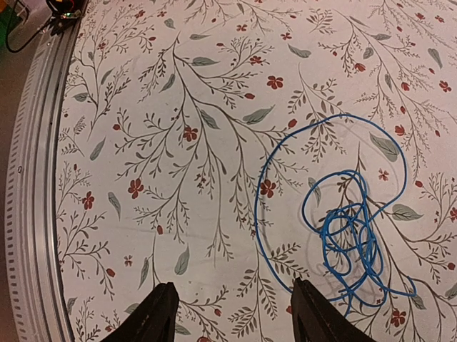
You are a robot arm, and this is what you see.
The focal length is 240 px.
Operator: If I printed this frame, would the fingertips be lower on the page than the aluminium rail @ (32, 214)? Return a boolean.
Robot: True.
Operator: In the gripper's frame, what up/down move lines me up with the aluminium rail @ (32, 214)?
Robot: For the arm to point straight at the aluminium rail @ (32, 214), its up/down shift in the gripper's frame is 6.8 centimeters down.
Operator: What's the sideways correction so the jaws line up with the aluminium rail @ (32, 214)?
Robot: Measured left/right from the fingertips, the aluminium rail @ (32, 214) sits 25.7 centimeters to the left.
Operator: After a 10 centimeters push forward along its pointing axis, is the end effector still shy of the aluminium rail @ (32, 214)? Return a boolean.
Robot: True
